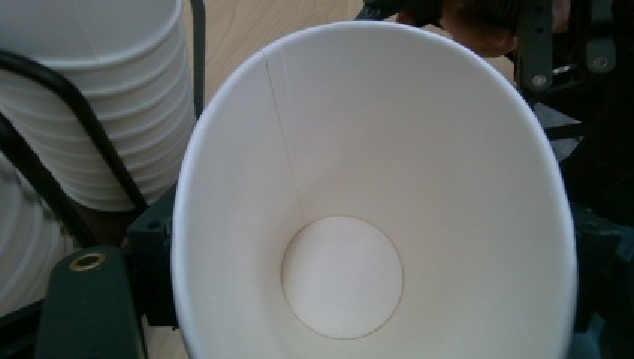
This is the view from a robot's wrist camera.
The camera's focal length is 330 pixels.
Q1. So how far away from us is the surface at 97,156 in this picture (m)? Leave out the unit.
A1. 0.157

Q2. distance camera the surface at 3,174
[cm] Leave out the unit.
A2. 10.5

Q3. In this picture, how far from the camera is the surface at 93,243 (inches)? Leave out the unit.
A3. 6.3

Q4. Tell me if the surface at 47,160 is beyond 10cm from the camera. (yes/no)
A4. yes

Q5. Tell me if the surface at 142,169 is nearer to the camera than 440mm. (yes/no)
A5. yes

